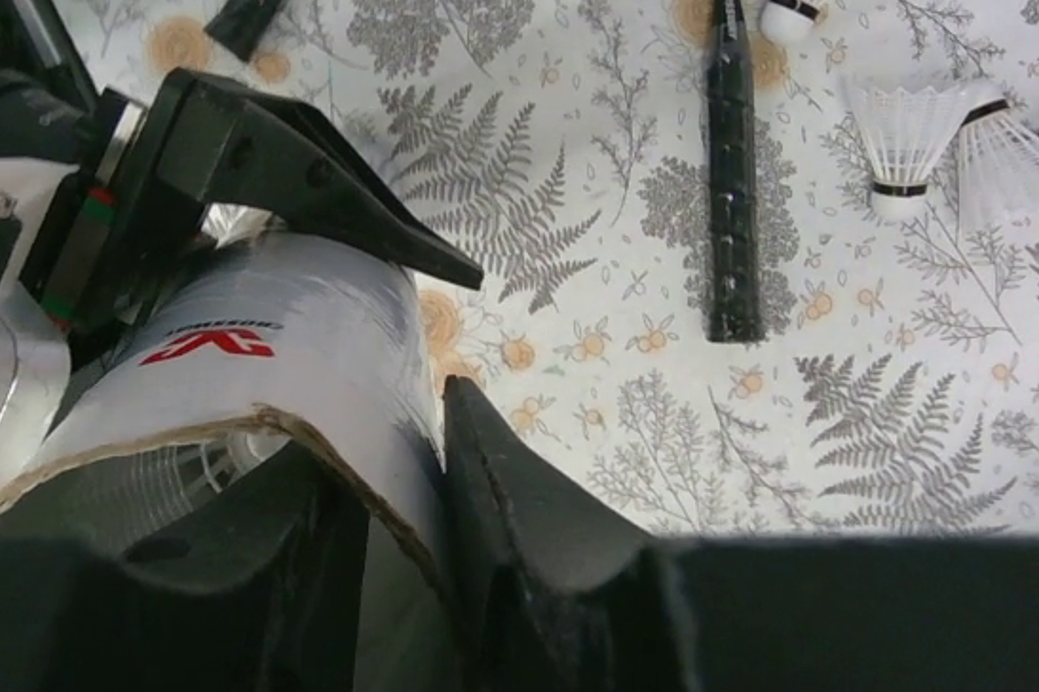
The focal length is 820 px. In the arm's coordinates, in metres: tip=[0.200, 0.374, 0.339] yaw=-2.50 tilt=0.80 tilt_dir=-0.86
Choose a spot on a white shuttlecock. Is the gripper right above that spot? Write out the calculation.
White shuttlecock: at (1015, 173)
Where the gripper would land: (406, 384)
Offset right in the picture ≈ 0.299 m
Offset up in the picture ≈ 0.053 m
Picture right, in the arm's axes = (cos(yaw), sin(yaw)) = (cos(-2.50), sin(-2.50)) = (-0.801, -0.598)
Picture up, in the arm's axes = (-sin(yaw), cos(yaw)) = (0.598, -0.801)
Move = offset right × picture right + offset up × picture up = 0.299 × (-0.801, -0.598) + 0.053 × (0.598, -0.801) = (-0.208, -0.221) m
New position = tip + move = (0.200, 0.374) + (-0.208, -0.221) = (-0.008, 0.153) m
Length of the move = √((-0.208)² + (-0.221)²) = 0.303 m
Lined up (within 0.02 m)? 0.303 ≥ 0.02, so no
